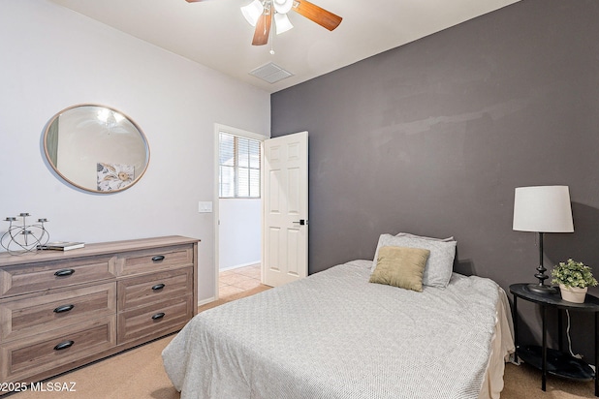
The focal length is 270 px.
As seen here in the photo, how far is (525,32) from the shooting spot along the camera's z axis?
2.20m

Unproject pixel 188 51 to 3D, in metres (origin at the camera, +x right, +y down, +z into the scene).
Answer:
(-1.20, -1.60, 2.98)

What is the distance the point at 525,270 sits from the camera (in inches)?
86.3

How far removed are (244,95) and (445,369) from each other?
11.9 ft

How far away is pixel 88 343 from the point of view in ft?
6.72

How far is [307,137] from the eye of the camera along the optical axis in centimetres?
356

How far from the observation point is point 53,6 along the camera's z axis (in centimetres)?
227

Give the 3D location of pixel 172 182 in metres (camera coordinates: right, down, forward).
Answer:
(-1.39, -0.19, 3.02)

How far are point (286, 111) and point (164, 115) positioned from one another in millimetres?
1625

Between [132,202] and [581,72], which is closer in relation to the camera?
[581,72]

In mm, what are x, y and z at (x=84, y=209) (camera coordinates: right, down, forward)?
(-1886, 88, 2428)

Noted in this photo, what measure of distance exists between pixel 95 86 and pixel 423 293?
3.26 meters

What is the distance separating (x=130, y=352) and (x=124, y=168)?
163 centimetres

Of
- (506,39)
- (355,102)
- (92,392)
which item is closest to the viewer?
(92,392)

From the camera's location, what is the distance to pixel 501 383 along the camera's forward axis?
1.61 metres

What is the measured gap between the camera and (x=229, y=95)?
354 cm

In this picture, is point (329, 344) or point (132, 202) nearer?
point (329, 344)

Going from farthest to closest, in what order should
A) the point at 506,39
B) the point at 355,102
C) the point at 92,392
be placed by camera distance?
the point at 355,102
the point at 506,39
the point at 92,392

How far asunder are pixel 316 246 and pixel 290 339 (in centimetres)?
226

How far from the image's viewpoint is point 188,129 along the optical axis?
10.4 feet

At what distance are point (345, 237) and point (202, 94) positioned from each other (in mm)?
2420

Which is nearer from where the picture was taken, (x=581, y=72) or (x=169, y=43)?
(x=581, y=72)

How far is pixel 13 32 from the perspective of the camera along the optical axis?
2091 millimetres
